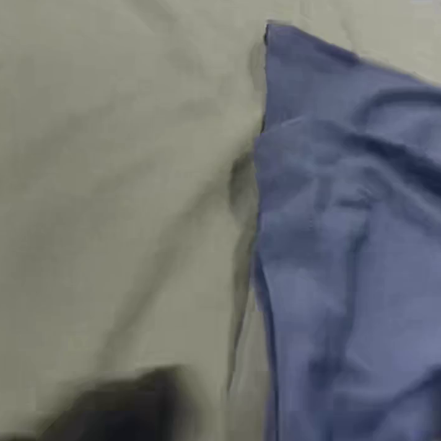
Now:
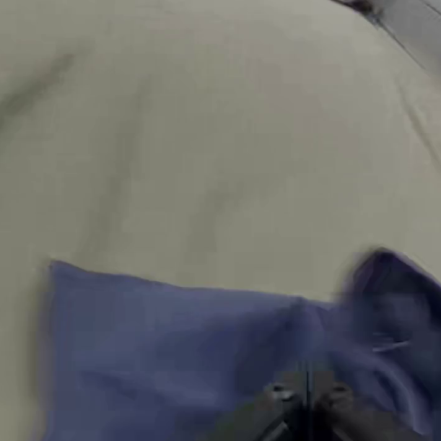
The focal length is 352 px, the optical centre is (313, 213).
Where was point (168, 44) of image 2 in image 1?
[370, 41]
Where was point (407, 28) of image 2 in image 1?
out of view
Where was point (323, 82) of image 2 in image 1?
out of view
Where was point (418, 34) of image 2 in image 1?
out of view
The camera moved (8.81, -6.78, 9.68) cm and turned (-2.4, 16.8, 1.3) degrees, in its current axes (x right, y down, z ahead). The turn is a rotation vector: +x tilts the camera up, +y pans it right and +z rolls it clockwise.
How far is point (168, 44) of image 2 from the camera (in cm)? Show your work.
Match in image 1: (370, 41)
Lens distortion: too large to triangulate
Estimated depth ≈ 29.7 cm
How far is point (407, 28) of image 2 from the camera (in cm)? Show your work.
Match in image 1: out of view, so can't triangulate
Estimated depth ≈ 285.6 cm
